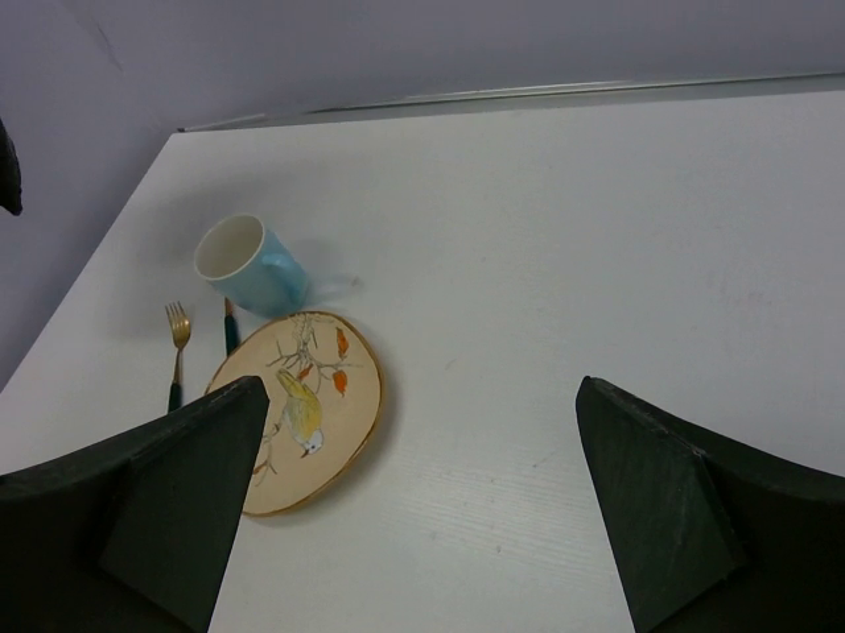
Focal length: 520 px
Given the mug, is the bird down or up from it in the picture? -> down
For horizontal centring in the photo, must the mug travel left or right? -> right
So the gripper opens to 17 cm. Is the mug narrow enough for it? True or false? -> true
